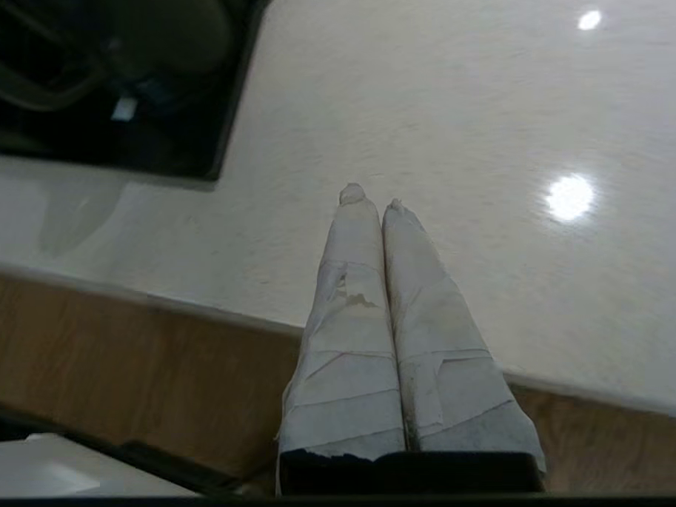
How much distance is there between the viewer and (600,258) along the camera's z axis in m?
0.33

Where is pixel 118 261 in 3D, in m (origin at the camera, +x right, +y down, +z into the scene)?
(-0.207, 0.008, 0.443)

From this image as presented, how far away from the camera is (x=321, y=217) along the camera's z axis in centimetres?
40.1

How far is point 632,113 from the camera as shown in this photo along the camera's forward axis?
347mm

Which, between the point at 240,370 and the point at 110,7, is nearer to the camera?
the point at 110,7

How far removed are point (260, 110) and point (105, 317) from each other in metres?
1.20

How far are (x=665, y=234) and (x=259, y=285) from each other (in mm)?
305

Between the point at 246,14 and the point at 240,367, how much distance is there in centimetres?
96.5

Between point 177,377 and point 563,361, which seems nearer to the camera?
point 563,361

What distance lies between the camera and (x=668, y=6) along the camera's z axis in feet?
1.18

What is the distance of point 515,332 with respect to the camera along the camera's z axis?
0.33 meters

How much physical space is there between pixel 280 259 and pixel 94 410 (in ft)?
4.08

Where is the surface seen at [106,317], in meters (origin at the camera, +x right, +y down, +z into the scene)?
(-0.699, 0.193, 1.420)

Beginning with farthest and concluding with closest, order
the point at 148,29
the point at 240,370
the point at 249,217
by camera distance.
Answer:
the point at 240,370 → the point at 249,217 → the point at 148,29

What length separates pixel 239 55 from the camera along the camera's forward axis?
0.45 m

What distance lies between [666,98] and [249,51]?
35.4 centimetres

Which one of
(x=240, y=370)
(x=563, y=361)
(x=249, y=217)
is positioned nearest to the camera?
(x=563, y=361)

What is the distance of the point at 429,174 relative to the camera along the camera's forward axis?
0.38 meters

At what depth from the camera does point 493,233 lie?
0.36 meters

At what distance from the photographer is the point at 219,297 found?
412 millimetres

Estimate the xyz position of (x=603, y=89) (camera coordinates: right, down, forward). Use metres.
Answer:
(0.202, -0.125, 0.358)

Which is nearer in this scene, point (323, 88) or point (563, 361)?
point (563, 361)

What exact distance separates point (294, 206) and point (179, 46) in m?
0.16
